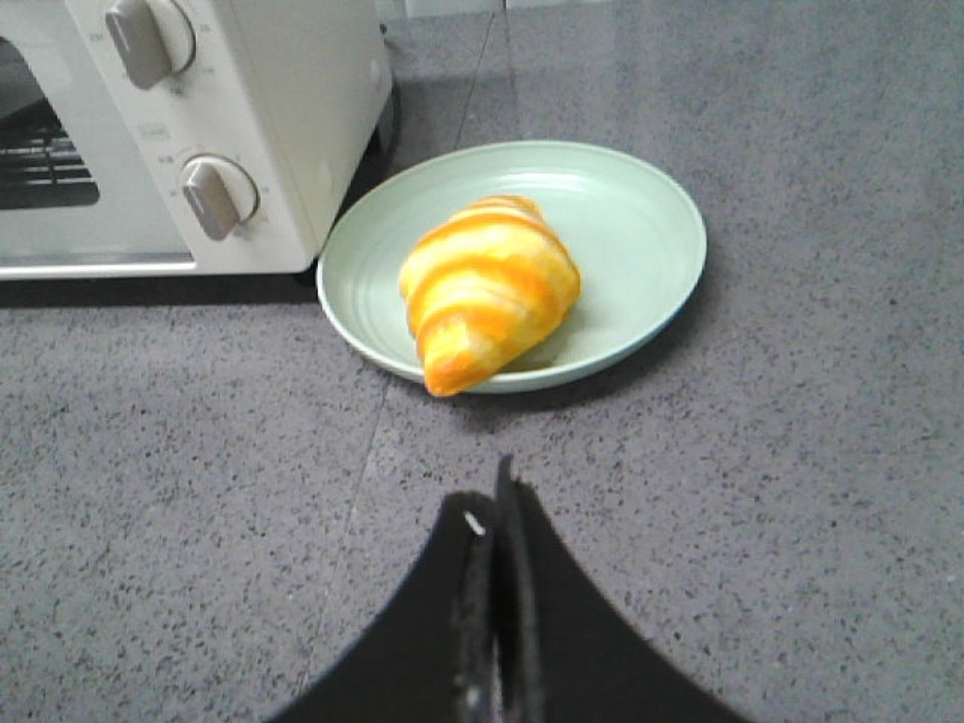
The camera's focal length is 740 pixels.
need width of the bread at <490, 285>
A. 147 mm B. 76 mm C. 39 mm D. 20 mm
B. 76 mm
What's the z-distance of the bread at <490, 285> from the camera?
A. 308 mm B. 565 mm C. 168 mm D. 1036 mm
A. 308 mm
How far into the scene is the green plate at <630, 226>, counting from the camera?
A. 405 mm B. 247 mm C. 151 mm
A. 405 mm
